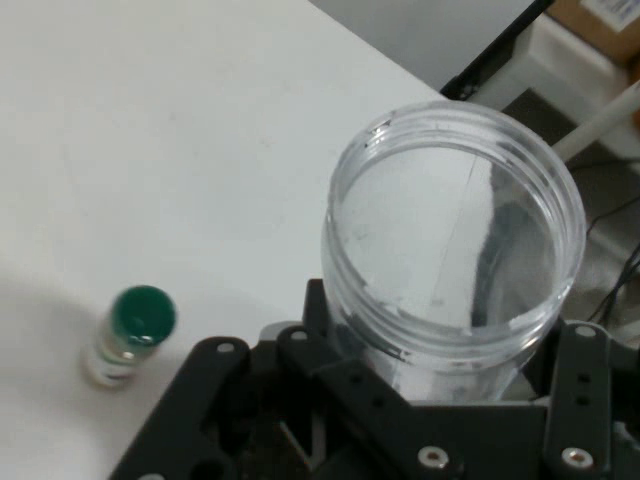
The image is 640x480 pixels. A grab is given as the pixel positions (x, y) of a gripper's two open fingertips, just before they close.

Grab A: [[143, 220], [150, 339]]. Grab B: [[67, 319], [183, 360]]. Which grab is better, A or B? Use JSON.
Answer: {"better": "B", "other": "finger_hits_object"}

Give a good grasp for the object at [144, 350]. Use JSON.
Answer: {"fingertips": [[91, 302], [171, 359]]}

